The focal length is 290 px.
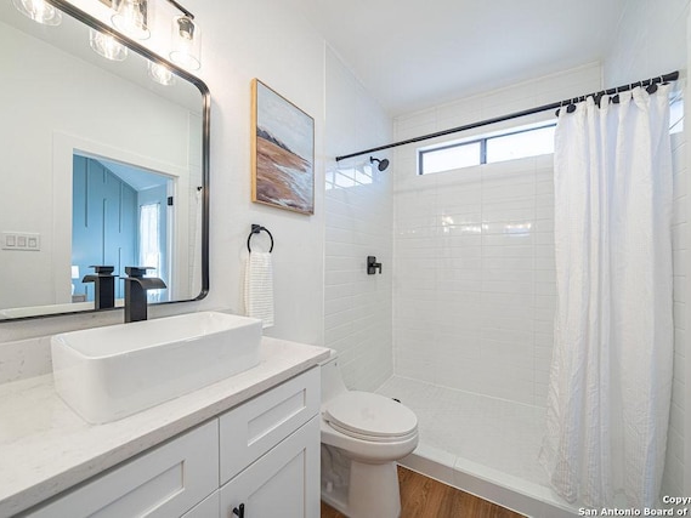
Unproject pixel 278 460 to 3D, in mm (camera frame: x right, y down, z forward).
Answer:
(-188, 575, 826)

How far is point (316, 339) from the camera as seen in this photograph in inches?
70.6

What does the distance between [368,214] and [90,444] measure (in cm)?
209

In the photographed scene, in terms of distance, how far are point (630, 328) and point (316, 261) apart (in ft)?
5.09

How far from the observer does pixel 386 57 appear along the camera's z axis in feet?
6.51

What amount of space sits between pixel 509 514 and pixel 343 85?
269cm

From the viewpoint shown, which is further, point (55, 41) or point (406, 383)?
point (406, 383)

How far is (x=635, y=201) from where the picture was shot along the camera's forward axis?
3.86ft

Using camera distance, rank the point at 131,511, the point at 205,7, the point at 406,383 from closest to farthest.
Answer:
the point at 131,511 → the point at 205,7 → the point at 406,383

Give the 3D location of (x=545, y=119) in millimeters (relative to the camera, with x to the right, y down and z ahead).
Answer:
(1526, -1060, 2129)

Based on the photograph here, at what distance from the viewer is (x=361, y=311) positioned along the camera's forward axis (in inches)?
89.9

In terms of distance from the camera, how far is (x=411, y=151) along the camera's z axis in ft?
8.87

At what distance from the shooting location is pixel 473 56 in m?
1.94

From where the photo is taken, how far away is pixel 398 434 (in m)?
1.26

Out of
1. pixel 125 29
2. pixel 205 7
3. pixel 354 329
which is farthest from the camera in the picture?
pixel 354 329

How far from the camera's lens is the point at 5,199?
2.50ft

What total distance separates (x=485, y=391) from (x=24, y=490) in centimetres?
268

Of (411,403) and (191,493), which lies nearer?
(191,493)

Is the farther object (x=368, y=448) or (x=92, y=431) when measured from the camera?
(x=368, y=448)

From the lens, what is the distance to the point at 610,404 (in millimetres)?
1238

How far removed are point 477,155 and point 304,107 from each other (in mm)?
1598

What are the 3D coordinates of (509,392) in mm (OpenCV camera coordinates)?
(1334, 1083, 2282)

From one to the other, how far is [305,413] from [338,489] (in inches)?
35.4
